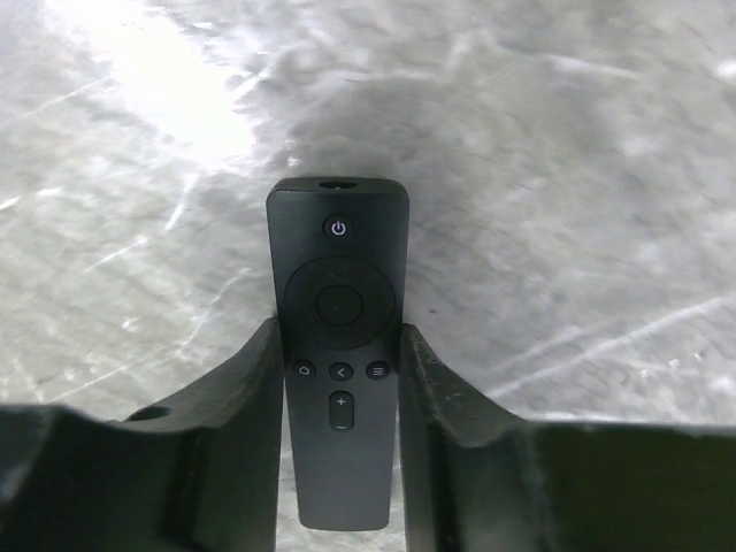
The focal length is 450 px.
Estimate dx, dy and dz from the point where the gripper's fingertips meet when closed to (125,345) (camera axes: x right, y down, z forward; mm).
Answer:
(-77, 5, 5)

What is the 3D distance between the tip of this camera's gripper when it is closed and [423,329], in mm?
26

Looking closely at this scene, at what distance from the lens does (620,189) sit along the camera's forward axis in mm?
132

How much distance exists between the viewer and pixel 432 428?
6.9 cm

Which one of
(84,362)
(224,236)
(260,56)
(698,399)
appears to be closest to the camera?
(260,56)

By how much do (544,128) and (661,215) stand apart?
5.0 cm

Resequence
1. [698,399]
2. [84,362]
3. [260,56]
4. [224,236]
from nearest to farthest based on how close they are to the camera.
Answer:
[260,56] < [224,236] < [84,362] < [698,399]

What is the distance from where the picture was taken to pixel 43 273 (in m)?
0.139

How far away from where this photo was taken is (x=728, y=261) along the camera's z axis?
14.6cm

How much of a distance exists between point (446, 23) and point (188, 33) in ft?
0.207

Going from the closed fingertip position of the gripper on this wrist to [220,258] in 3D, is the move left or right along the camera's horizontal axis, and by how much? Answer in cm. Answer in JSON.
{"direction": "left", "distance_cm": 3.9}

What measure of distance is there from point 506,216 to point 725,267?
3.11 inches

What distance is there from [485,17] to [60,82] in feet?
0.353

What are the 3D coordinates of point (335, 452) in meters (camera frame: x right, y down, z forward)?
(-0.011, 0.063, 0.164)

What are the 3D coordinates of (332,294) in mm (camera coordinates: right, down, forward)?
(-10, 5, 130)

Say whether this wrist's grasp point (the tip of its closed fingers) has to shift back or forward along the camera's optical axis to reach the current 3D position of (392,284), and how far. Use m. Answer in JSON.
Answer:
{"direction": "back", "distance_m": 0.019}

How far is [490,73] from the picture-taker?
0.115 meters

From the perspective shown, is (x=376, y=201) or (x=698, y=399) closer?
(x=376, y=201)

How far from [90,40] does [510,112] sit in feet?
0.352

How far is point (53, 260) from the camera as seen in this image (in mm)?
137

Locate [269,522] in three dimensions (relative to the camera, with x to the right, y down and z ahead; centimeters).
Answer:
(-2.3, 5.7, 10.4)

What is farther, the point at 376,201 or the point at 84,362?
the point at 84,362

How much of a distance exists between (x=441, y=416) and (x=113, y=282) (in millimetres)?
116

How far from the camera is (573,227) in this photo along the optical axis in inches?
5.43

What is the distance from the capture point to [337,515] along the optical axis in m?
0.183

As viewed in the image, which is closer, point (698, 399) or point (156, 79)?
point (156, 79)

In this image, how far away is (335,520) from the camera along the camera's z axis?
0.185m
